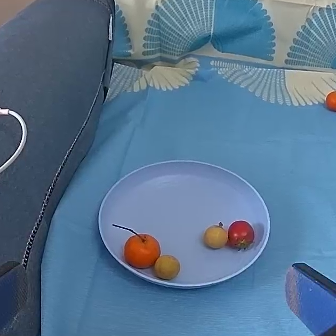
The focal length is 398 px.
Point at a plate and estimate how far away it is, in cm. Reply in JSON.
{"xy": [171, 187], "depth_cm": 51.5}
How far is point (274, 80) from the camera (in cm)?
73.2
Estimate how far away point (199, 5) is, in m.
0.71
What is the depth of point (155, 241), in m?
0.42
